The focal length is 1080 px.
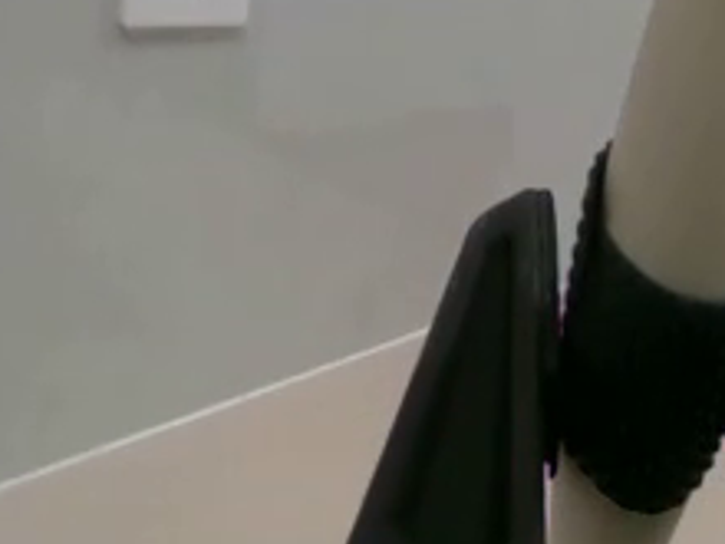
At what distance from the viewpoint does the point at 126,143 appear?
0.672m

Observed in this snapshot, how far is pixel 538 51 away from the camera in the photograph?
0.957m

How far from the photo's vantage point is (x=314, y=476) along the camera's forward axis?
76.6cm

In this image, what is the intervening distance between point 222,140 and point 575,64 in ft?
1.395

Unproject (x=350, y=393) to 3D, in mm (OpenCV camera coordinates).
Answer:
(-6, 99, 883)

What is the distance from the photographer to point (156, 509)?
2.323ft

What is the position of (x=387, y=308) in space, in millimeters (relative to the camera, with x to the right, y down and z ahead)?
(25, 32, 930)

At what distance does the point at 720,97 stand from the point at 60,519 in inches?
25.86

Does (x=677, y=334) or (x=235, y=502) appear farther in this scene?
(x=235, y=502)

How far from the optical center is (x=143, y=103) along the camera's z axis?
0.669 metres

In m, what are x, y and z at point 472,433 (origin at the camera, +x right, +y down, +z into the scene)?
(0.010, 0.014, 0.091)

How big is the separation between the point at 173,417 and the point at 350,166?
22.2cm

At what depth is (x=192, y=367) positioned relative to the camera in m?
0.779

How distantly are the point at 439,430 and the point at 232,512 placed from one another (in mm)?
644

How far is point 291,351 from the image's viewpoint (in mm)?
856

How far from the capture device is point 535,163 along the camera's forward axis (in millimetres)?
1021

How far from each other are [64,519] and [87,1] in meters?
0.304

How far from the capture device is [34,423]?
27.20 inches

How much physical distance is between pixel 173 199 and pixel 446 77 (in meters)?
0.271
